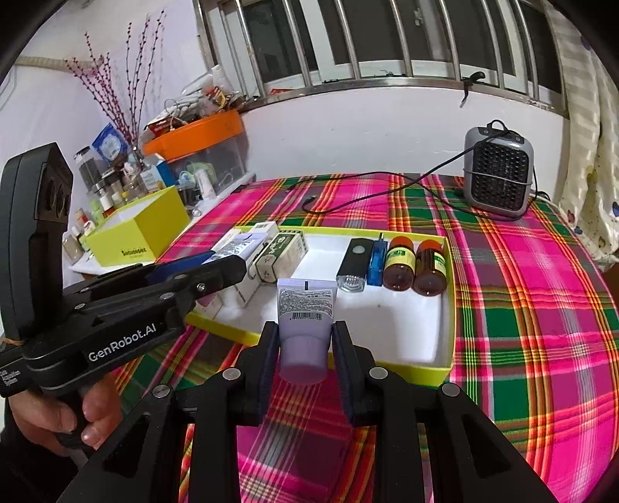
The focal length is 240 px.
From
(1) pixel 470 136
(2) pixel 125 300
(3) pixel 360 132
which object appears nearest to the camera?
(2) pixel 125 300

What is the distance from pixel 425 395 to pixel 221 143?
2.293ft

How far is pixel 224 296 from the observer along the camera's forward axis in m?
0.243

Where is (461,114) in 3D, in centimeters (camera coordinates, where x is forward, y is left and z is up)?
(44.1, -41.0, 40.3)

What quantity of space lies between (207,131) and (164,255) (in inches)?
12.66

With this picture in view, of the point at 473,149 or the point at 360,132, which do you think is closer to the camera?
the point at 473,149

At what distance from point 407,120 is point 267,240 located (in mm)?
528

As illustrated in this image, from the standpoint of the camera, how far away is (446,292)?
19.2 centimetres

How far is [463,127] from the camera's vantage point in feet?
1.510

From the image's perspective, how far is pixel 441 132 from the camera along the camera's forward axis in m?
0.495

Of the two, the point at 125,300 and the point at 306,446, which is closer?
the point at 125,300

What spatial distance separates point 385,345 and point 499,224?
27.3 cm

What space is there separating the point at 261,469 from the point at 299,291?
13.6 centimetres

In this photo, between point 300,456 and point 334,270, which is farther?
point 334,270

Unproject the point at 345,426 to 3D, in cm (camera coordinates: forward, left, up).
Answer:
(14.1, -2.7, -11.4)

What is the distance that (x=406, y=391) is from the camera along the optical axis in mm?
66

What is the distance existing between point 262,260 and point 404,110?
56.1 cm

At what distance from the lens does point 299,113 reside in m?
0.581

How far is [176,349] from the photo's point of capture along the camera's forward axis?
0.737 ft

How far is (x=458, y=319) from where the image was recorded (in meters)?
0.183

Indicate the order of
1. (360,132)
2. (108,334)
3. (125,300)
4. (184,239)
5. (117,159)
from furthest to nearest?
1. (117,159)
2. (360,132)
3. (184,239)
4. (125,300)
5. (108,334)

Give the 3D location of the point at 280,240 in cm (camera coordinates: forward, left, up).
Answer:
(27.6, 3.2, 3.0)

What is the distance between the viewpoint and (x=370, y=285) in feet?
0.774
